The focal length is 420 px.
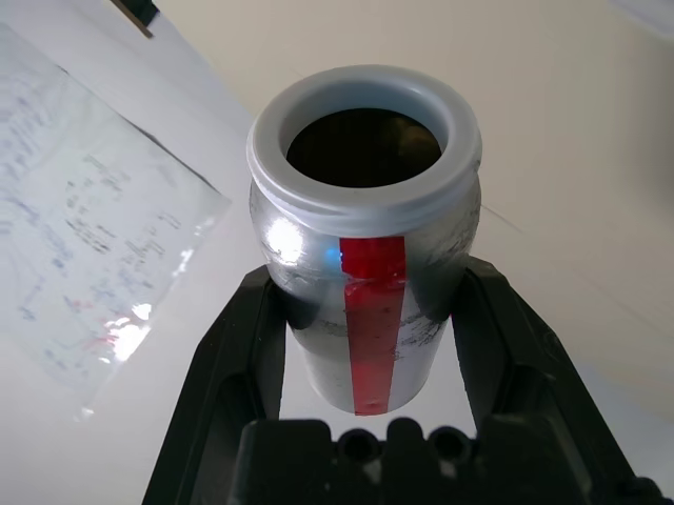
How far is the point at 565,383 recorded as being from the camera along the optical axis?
7.5 cm

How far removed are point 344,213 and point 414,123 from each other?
0.034 metres

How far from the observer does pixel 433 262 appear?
0.084 metres

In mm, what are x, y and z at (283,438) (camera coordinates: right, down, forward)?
(-8, 27, 61)

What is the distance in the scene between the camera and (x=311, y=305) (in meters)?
0.094

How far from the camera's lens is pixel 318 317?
9.6 cm

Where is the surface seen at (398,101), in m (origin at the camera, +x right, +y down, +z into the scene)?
(0.013, -0.034, 0.093)

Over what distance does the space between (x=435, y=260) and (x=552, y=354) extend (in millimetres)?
29

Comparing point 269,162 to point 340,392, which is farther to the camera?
point 340,392

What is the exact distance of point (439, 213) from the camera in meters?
0.077

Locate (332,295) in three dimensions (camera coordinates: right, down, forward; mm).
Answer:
(-1, 8, 87)

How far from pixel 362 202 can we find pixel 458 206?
0.064 ft

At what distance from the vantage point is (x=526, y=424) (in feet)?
0.216

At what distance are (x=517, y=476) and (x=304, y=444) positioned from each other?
0.030 m

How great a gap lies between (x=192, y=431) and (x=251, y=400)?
15mm

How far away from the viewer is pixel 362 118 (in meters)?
0.097

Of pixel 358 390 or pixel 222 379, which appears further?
pixel 358 390

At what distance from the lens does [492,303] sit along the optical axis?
0.092 meters

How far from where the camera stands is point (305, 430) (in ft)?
0.204

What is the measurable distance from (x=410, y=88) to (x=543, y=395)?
0.220 ft

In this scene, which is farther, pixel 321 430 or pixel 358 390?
pixel 358 390
